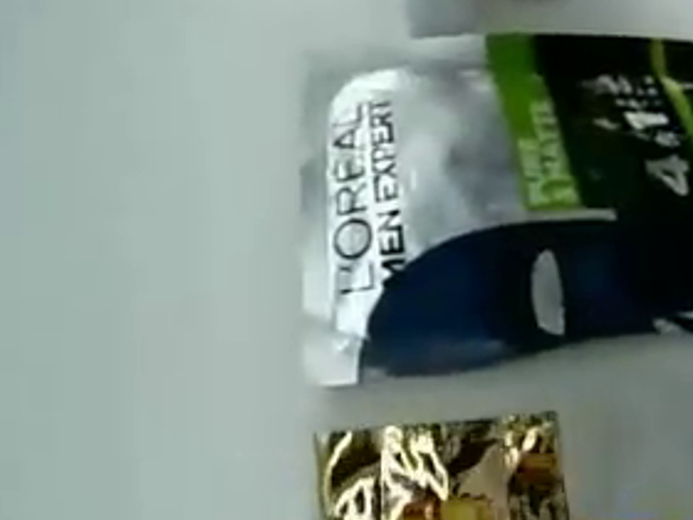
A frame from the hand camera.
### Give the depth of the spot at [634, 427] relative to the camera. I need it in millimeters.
approximately 119 millimeters

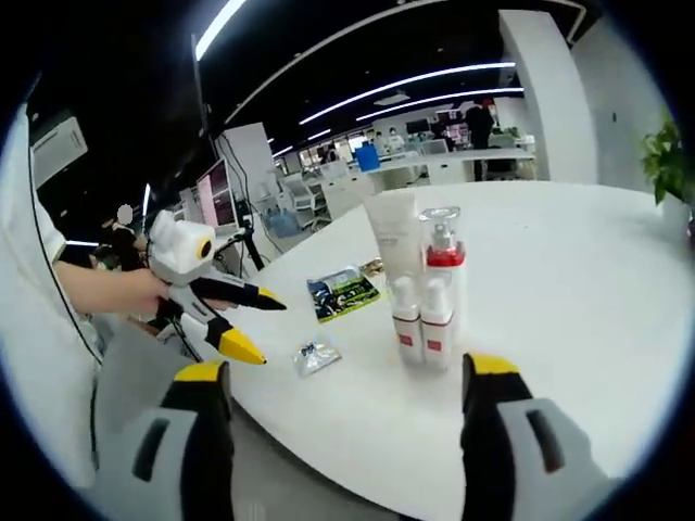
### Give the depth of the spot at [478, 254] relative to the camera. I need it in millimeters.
approximately 404 millimeters

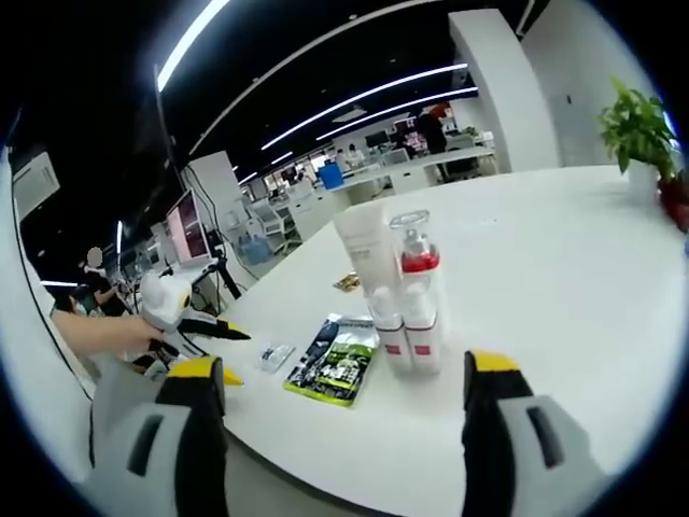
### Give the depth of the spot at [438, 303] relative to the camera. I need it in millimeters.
approximately 194 millimeters

